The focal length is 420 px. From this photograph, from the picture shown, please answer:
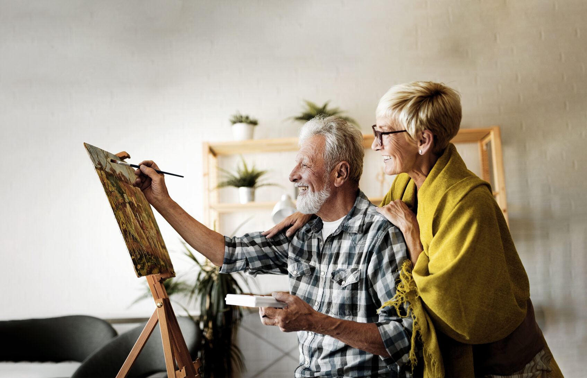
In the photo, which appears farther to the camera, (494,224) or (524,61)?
(524,61)

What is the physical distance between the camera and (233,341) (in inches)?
121

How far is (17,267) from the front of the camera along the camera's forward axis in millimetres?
3340

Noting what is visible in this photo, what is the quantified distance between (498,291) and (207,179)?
7.38 feet

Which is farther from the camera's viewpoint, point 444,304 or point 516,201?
point 516,201

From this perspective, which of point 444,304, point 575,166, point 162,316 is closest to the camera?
point 444,304

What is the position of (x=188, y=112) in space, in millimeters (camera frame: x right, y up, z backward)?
(-845, 614, -3402)

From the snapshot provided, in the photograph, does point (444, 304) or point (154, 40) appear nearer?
point (444, 304)

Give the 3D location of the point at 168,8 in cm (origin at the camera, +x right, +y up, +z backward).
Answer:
(-100, 145, -340)

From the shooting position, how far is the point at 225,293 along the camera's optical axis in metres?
2.75

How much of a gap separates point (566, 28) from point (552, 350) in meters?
2.31

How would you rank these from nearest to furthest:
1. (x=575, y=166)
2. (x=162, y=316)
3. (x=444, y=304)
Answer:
(x=444, y=304), (x=162, y=316), (x=575, y=166)

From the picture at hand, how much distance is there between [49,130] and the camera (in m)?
3.47

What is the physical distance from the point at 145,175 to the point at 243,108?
71.5 inches

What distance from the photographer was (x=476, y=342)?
4.07 ft

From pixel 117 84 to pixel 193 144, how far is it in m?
0.82

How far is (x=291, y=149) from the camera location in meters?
3.21

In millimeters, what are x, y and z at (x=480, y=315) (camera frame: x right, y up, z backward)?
(522, -353, -1184)

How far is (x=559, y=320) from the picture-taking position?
294cm

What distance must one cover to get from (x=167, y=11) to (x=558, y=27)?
300 cm

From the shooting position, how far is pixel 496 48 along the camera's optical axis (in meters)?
3.18

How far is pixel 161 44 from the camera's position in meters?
3.45

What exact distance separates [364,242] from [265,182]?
1816 millimetres
